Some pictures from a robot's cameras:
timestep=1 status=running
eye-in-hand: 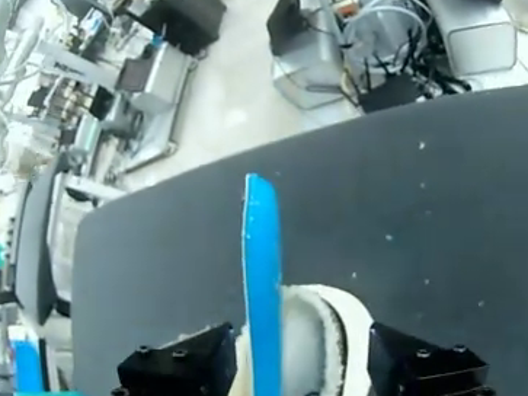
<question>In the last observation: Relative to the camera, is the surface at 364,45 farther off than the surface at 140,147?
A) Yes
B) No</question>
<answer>B) No</answer>
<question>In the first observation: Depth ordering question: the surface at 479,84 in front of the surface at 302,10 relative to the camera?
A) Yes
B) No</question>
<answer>A) Yes</answer>
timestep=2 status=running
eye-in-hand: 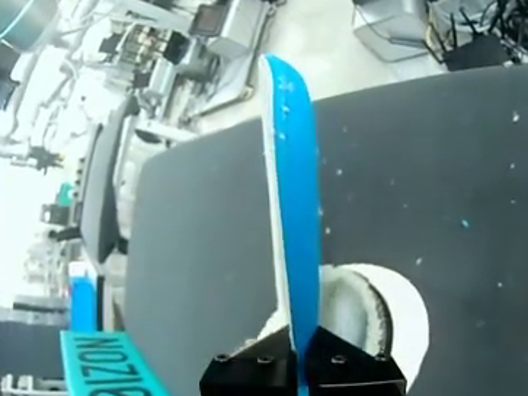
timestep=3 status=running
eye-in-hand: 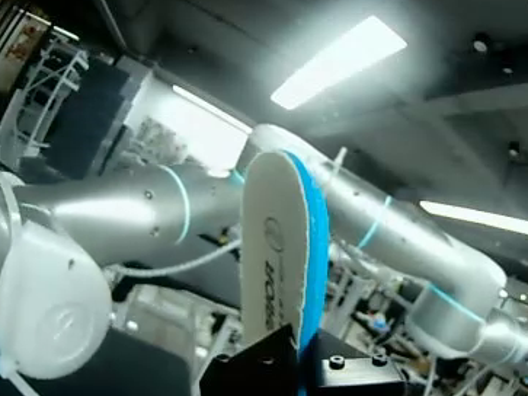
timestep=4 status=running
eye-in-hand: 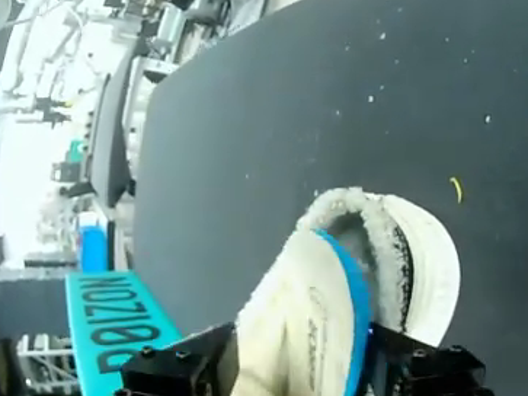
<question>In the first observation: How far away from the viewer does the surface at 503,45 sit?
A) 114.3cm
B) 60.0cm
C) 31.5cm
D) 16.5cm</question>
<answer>B) 60.0cm</answer>
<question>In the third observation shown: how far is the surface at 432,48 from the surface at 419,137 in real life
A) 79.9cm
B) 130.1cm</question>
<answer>B) 130.1cm</answer>
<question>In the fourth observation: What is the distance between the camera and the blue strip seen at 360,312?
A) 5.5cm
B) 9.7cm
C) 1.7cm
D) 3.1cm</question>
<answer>B) 9.7cm</answer>
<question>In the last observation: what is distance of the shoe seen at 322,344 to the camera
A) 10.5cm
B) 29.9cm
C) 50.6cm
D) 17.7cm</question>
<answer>A) 10.5cm</answer>
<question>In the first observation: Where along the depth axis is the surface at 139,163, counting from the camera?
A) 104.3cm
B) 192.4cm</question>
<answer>B) 192.4cm</answer>
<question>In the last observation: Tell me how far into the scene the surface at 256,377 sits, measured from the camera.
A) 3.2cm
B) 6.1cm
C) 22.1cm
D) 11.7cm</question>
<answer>D) 11.7cm</answer>
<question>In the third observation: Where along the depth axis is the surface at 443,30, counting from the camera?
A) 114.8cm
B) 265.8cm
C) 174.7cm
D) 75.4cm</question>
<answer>C) 174.7cm</answer>
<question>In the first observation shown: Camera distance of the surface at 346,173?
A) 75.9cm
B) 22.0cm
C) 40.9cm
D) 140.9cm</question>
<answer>B) 22.0cm</answer>
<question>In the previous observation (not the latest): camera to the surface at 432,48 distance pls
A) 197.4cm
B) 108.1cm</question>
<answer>A) 197.4cm</answer>
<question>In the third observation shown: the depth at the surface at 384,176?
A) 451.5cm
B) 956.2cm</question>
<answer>A) 451.5cm</answer>
